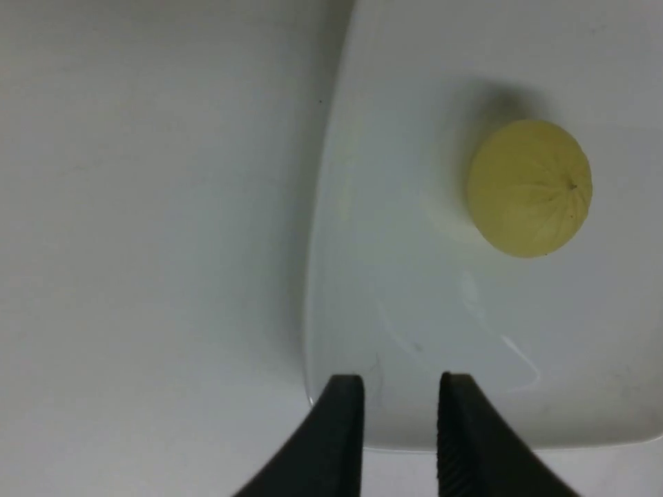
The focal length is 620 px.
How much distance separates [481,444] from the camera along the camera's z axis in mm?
86

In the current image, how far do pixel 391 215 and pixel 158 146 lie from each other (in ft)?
0.289

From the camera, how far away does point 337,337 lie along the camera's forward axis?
0.241 m

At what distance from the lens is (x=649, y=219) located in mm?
308

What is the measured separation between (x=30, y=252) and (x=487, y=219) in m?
0.157

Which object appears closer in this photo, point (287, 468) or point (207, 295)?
point (287, 468)

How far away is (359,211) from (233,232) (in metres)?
0.047

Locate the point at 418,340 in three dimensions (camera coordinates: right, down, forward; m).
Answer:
(0.036, 0.038, 0.257)

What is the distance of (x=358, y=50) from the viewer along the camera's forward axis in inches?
8.83

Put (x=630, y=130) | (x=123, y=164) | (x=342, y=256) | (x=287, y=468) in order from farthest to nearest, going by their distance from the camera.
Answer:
(x=630, y=130), (x=342, y=256), (x=123, y=164), (x=287, y=468)

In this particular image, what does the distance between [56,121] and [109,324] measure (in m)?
0.066

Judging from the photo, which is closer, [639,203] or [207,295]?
[207,295]

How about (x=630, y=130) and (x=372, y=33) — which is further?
(x=630, y=130)

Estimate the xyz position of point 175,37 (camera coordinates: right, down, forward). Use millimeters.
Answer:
(-49, -67, 204)

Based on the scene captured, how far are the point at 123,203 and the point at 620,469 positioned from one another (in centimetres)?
30.7

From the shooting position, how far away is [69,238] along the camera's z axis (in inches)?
7.91

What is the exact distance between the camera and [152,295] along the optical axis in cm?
21.5

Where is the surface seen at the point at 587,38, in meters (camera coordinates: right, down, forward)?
(0.112, -0.092, 0.269)

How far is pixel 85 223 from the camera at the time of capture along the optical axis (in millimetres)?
202

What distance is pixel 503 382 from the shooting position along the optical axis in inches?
11.10

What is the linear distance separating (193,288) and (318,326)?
4.8 cm

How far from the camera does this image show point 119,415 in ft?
0.711

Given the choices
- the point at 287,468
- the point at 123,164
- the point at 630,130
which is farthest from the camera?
the point at 630,130
